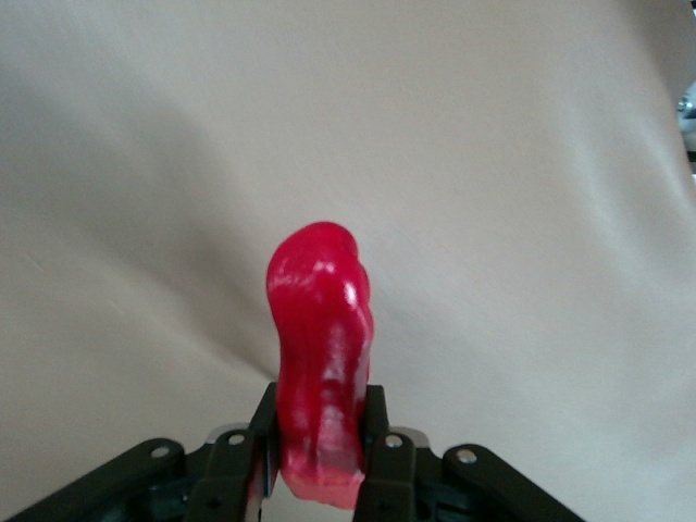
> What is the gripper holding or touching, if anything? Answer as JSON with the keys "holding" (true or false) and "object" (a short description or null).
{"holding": true, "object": "glossy red elongated object, like a toy pepper"}
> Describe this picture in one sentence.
A black two-fingered gripper holds a glossy red, elongated object with a bumpy, rounded end in front of a pale, softly creased surface.
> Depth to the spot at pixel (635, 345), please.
13.4 inches
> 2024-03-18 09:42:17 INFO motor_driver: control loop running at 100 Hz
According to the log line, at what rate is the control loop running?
100 Hz
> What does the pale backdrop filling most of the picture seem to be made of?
Smooth fabric or plastic sheeting
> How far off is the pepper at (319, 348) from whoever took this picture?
4.6 inches
